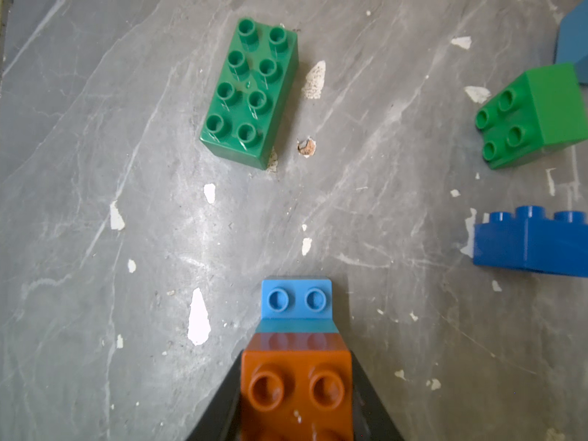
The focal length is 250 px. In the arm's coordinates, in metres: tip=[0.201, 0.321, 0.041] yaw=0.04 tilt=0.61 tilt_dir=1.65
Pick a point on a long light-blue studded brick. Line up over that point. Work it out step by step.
Long light-blue studded brick: at (296, 300)
Where the gripper would land: (293, 363)
Error right in the image: about 0.001 m
Error up in the image: about 0.020 m
Image right, in the arm's axes = (cos(yaw), sin(yaw)) = (cos(0.04), sin(0.04)) = (0.999, 0.040)
Image up, in the arm's axes = (-sin(yaw), cos(yaw)) = (-0.040, 0.999)
Move = error right * image right + error up * image up = 0.001 * (0.999, 0.040) + 0.020 * (-0.040, 0.999) = (0.000, 0.020) m
Target = tip + move = (0.201, 0.321) + (0.000, 0.020) = (0.201, 0.341) m
Distance to move = sqrt(0.000^2 + 0.020^2) = 0.02000 m
Lined up before the move (within 0.02 m)? 0.02000 >= 0.02, so no
